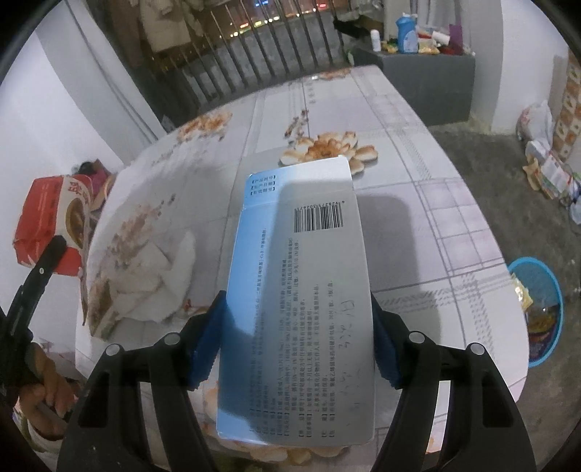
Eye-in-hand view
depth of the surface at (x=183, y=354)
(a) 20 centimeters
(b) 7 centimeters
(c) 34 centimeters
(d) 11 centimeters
b
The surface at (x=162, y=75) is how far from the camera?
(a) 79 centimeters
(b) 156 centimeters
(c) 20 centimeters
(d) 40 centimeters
b
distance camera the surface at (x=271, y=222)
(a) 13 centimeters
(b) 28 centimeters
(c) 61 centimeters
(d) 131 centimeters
a
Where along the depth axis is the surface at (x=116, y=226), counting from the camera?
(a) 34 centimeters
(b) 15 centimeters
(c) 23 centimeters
a
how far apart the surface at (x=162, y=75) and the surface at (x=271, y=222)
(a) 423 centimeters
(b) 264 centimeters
b
